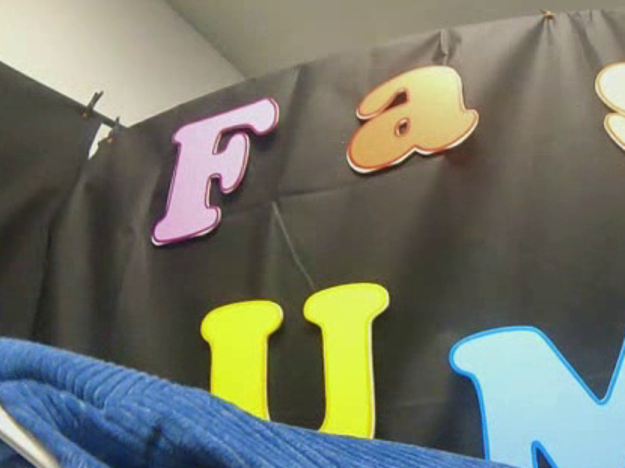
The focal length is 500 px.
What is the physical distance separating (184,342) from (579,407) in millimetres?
628

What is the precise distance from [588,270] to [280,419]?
0.481m

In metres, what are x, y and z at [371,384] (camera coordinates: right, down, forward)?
(0.069, 0.220, 0.600)

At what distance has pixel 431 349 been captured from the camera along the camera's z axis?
0.580 meters

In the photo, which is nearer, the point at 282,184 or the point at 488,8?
the point at 282,184

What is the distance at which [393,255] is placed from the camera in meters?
0.672

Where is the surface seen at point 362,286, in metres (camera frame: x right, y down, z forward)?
(0.070, 0.084, 0.675)

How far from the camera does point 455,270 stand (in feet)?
2.013

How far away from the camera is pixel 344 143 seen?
82.7 cm

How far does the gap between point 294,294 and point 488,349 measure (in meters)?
0.312

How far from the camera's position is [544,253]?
0.560m

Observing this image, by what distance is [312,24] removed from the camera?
2.446 m

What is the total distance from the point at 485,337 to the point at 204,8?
100.71 inches

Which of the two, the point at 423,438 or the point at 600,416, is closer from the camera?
the point at 600,416

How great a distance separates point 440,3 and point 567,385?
7.678ft

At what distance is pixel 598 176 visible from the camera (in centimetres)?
57.4

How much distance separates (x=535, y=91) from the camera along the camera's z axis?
0.698 metres

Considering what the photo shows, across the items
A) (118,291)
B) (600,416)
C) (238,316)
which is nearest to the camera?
(600,416)

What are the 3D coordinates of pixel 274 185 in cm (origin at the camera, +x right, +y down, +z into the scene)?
(-7.1, -9.6, 86.0)

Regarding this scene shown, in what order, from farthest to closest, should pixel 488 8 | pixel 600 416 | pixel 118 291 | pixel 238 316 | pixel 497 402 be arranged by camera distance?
1. pixel 488 8
2. pixel 118 291
3. pixel 238 316
4. pixel 497 402
5. pixel 600 416

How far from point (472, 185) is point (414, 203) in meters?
0.089

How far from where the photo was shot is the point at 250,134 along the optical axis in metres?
0.959

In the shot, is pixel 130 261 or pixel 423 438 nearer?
pixel 423 438
